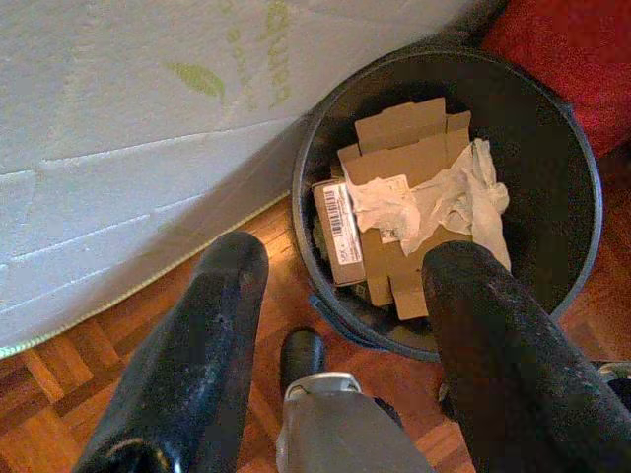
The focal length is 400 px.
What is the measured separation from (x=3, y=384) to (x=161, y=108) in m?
0.617

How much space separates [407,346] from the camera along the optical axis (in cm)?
35.9

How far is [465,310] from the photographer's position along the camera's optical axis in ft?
0.261

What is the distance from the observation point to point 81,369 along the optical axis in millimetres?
591

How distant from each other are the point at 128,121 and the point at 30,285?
0.621ft

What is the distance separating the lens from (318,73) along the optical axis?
0.280 metres

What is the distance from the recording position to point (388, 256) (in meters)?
0.487

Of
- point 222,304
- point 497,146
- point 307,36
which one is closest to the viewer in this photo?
point 222,304

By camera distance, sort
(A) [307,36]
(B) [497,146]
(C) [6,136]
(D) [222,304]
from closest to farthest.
1. (D) [222,304]
2. (C) [6,136]
3. (A) [307,36]
4. (B) [497,146]

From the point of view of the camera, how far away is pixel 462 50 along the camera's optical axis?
36.0 centimetres

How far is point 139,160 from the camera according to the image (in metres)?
0.226

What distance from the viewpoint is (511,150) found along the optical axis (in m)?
0.443

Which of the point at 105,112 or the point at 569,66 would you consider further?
the point at 569,66

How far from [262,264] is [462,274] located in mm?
47

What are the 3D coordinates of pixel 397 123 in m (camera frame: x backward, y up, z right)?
(-0.445, 0.127, 0.090)

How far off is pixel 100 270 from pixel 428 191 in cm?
37.5

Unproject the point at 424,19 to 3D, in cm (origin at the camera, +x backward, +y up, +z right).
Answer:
(-30.9, 17.1, 8.4)

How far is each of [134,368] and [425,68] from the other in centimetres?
39.0

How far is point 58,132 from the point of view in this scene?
16.4 centimetres

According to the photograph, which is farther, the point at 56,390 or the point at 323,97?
the point at 56,390

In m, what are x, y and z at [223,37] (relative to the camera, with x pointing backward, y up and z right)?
(-0.176, 0.089, -0.042)

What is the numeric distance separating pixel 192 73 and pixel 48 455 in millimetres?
664
